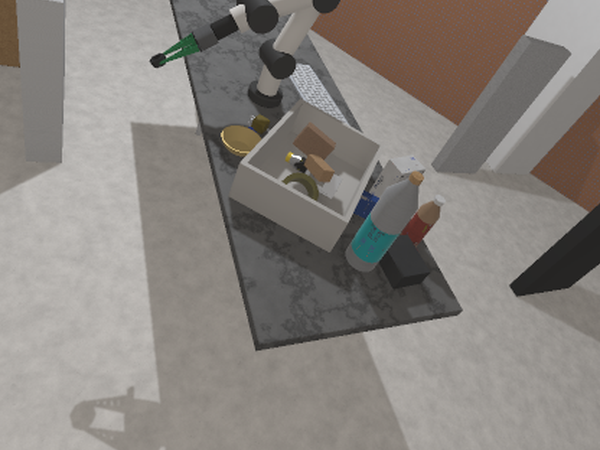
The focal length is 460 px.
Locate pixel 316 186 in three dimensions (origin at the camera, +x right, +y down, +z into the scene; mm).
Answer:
(46, -101, 1202)

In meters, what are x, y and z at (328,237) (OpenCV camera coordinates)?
(0.073, 0.030, 1.153)

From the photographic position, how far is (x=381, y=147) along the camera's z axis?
1.367 meters

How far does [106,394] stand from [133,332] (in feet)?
0.729

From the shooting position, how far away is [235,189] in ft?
3.840

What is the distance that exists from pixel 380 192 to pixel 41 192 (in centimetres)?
144.9

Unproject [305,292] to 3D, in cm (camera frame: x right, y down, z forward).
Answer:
(1.5, 15.5, 108.0)

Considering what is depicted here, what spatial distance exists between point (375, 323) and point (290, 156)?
1.758 ft

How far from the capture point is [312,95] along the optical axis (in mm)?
1626

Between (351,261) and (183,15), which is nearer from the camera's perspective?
(351,261)

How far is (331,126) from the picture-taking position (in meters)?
1.398

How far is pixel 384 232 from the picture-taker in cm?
106.9

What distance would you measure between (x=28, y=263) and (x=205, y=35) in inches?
43.78

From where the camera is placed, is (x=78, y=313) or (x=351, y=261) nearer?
(x=351, y=261)

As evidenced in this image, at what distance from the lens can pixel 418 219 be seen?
1.230 metres

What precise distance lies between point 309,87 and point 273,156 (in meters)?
0.447

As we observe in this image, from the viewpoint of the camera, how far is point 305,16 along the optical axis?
1.314 meters

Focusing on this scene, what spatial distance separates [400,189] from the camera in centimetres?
100.8

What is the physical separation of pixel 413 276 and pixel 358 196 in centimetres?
24.6

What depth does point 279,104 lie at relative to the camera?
152.9cm
